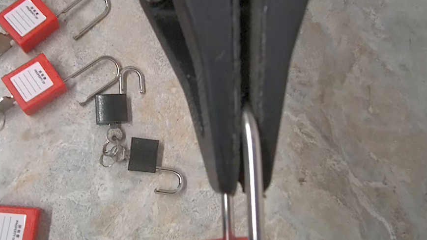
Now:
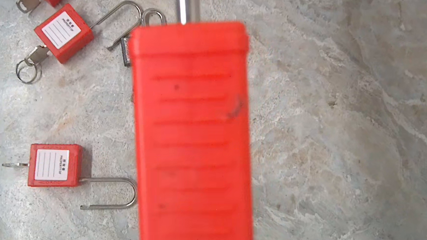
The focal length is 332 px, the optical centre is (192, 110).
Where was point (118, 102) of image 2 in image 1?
[86, 162]
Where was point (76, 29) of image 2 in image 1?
[48, 82]
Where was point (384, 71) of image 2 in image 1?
[352, 152]
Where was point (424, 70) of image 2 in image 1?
[388, 153]
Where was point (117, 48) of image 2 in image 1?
[91, 104]
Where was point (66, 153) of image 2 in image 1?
[22, 218]
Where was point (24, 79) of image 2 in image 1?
out of view
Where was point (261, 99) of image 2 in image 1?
hidden
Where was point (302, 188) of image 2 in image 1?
out of view
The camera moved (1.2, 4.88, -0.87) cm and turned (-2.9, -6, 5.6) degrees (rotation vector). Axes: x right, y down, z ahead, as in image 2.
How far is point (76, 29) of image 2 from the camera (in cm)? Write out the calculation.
Same point in image 1: (48, 82)
Lens distortion: small, but non-square pixels can throw off triangulation
Depth ≈ 34.7 cm
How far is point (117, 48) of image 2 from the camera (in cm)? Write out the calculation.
Same point in image 1: (91, 104)
Lens distortion: small, but non-square pixels can throw off triangulation
Depth ≈ 36.8 cm
